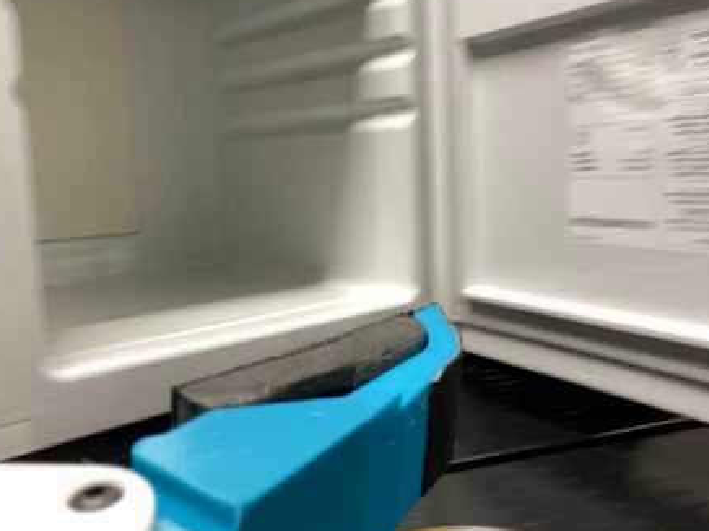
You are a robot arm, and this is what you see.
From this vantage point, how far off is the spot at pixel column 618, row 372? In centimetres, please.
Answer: About 42.4 cm
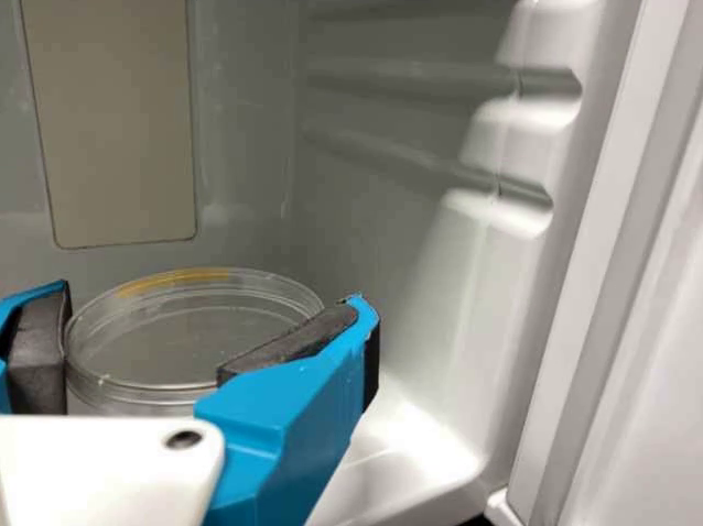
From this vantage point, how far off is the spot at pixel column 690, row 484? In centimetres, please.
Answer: About 17.9 cm
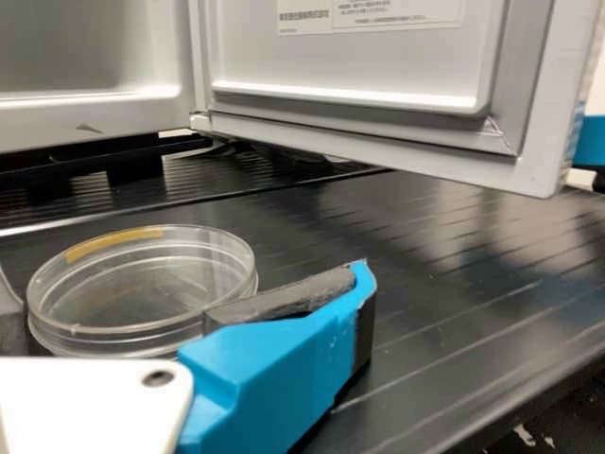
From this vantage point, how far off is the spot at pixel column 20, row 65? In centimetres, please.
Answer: About 54.1 cm
